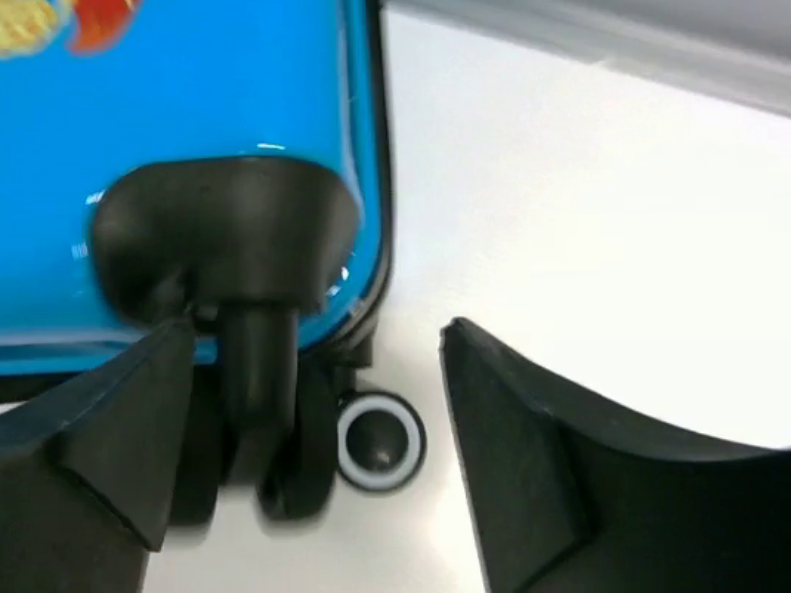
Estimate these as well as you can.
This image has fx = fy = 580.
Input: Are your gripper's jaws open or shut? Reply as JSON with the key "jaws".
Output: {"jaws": "open"}
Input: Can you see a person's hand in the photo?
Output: No, there is no person's hand in view.
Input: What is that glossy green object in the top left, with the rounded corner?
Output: It's blue, not green; it looks like a hard case.
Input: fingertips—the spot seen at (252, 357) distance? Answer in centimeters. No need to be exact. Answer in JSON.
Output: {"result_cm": 2}
